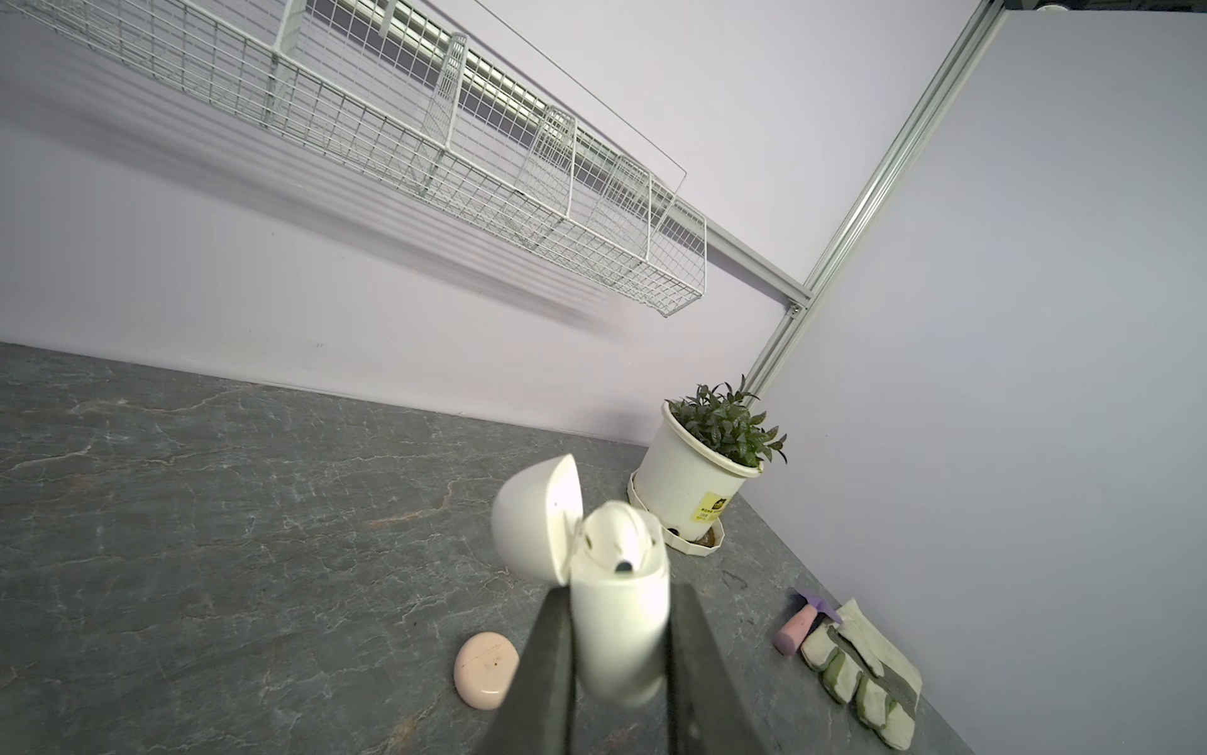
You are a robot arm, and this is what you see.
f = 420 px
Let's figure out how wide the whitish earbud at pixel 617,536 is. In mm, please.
Probably around 14 millimeters.
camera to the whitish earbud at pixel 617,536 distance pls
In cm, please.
8 centimeters from the camera.
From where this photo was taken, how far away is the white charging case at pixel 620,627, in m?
It's 0.08 meters away.
